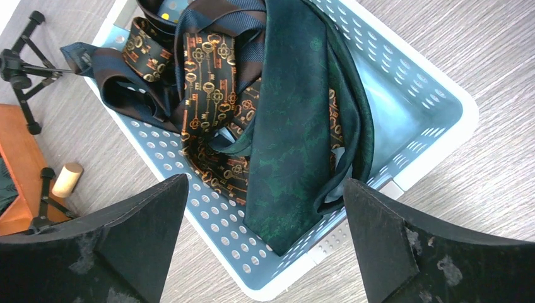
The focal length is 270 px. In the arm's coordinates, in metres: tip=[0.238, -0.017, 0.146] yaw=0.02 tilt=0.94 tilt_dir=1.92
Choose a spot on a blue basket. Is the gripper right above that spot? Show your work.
Blue basket: pixel (426, 102)
Spot straight below the gripper: (314, 169)
Error right in the picture ≈ 0.089 m
Error up in the picture ≈ 0.056 m
Picture right, in the arm's axes = (cos(yaw), sin(yaw)) = (cos(0.02), sin(0.02)) = (1.000, 0.020)
Picture up, in the arm's axes = (-sin(yaw), cos(yaw)) = (-0.020, 1.000)
Move = error right × picture right + error up × picture up = 0.089 × (1.000, 0.020) + 0.056 × (-0.020, 1.000) = (0.088, 0.058) m
Goal = tip + move = (0.238, -0.017) + (0.088, 0.058) = (0.326, 0.041) m
Distance to move = √(0.088² + 0.058²) = 0.105 m
Lined up (within 0.02 m)? 0.105 ≥ 0.02, so no
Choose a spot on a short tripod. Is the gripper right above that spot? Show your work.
Short tripod: pixel (16, 69)
Spot straight below the gripper: (314, 169)
Error right in the picture ≈ -0.389 m
Error up in the picture ≈ 0.121 m
Picture right, in the arm's axes = (cos(yaw), sin(yaw)) = (cos(0.02), sin(0.02)) = (1.000, 0.020)
Picture up, in the arm's axes = (-sin(yaw), cos(yaw)) = (-0.020, 1.000)
Move = error right × picture right + error up × picture up = -0.389 × (1.000, 0.020) + 0.121 × (-0.020, 1.000) = (-0.391, 0.113) m
Goal = tip + move = (0.238, -0.017) + (-0.391, 0.113) = (-0.153, 0.096) m
Distance to move = √((-0.391)² + 0.113²) = 0.407 m
Lined up (within 0.02 m)? 0.407 ≥ 0.02, so no
